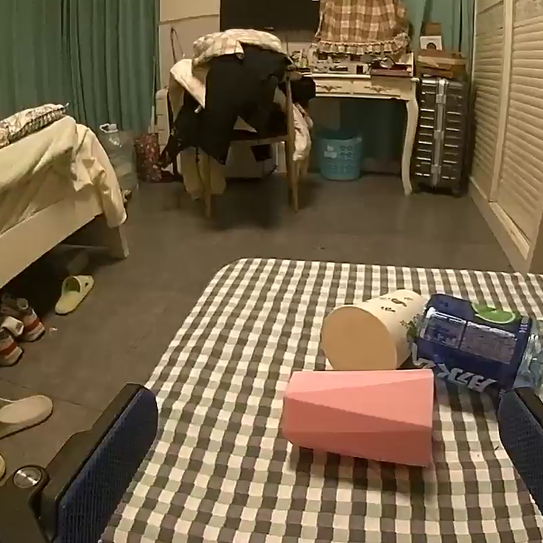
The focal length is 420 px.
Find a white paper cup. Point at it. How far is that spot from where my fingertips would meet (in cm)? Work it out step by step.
Where the fingertips would meet: pixel (326, 379), depth ≈ 13.1 cm
White paper cup: pixel (366, 334), depth ≈ 31.5 cm
Forward = object depth − fingertip depth = 31.5 − 13.1 = 18.4 cm
Right of the fingertips ≈ 3.0 cm
Down from the fingertips ≈ 1.4 cm
Total distance = √(forward² + right² + down²) = √(18.4² + 3.0² + 1.4²) = 18.7 cm
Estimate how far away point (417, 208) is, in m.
2.265
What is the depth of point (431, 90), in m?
2.182
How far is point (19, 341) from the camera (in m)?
1.098
